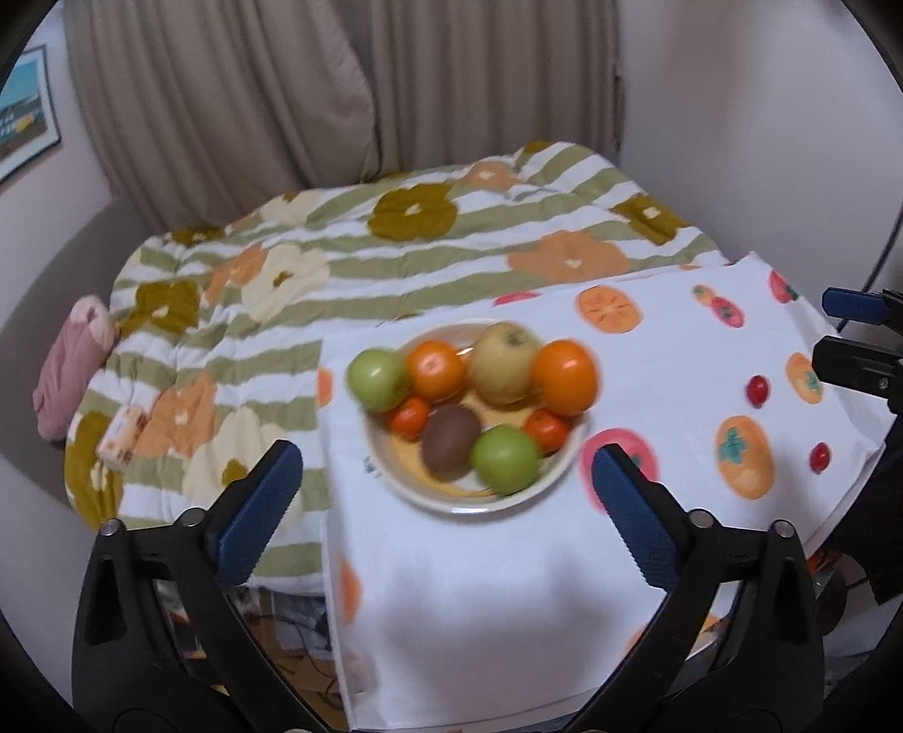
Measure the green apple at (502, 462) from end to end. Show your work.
Physical size: about 4.8 cm
Edge pixels: (483, 482), (529, 436)
Size in pixels = sqrt((529 - 483)^2 + (482 - 436)^2) = 65 px
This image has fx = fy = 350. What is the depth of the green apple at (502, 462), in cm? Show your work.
Depth = focal length * physical size / size in pixels = 350 * 4.8 / 65 = 25.8 cm
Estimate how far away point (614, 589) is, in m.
0.198
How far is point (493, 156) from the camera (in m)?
1.259
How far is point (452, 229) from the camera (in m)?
0.859
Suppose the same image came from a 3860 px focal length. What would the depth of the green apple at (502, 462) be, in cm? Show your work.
Depth = focal length * physical size / size in pixels = 3860 * 4.8 / 65 = 285.0 cm
